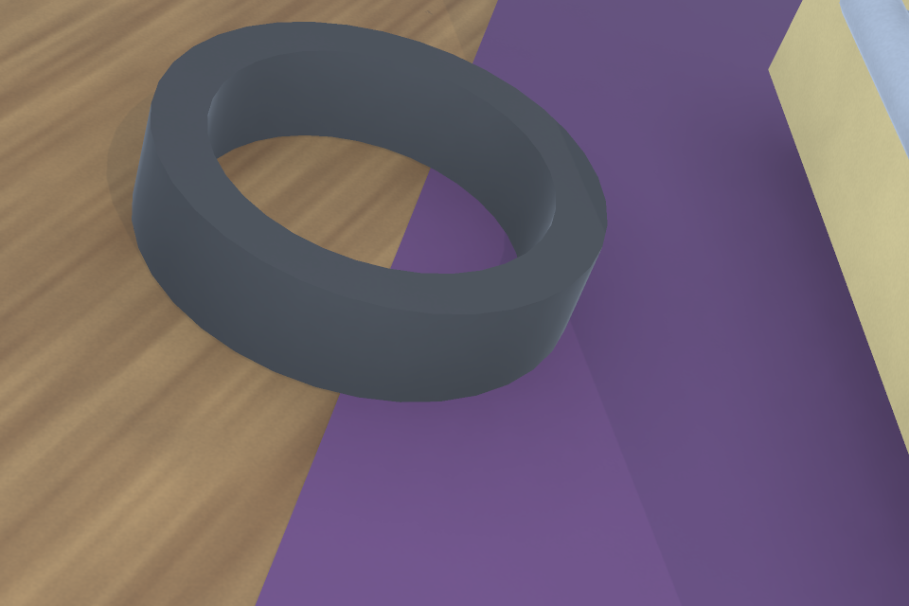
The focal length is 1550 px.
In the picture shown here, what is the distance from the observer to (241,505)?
0.28 metres

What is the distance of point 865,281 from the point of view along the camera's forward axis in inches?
13.65

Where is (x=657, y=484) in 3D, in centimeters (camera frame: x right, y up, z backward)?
(4.1, -3.6, -31.2)

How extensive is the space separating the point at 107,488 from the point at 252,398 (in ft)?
0.12

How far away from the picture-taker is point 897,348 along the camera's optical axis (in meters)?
0.33

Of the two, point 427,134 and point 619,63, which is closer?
point 427,134

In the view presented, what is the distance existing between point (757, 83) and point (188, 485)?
243 mm

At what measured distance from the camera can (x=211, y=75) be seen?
1.087 ft

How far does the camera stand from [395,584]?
0.895 feet

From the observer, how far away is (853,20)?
296 mm

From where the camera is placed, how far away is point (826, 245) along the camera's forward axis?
0.40 metres

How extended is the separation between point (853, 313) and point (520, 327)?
11.0 cm

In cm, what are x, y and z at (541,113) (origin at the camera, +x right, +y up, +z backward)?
(2.0, 4.4, -35.9)

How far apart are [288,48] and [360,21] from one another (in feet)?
0.23

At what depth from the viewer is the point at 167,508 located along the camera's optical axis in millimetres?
272

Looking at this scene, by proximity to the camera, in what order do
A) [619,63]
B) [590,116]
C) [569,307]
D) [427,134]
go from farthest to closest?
1. [619,63]
2. [590,116]
3. [427,134]
4. [569,307]

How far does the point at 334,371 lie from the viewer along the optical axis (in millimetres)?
301

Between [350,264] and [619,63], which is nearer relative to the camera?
[350,264]

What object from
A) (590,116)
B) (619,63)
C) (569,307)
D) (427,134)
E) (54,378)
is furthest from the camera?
(619,63)

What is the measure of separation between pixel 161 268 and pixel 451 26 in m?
0.15

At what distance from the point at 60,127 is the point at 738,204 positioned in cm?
17.1

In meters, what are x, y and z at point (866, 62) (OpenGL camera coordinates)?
(0.077, 0.045, -0.288)

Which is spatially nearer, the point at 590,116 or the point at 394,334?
the point at 394,334
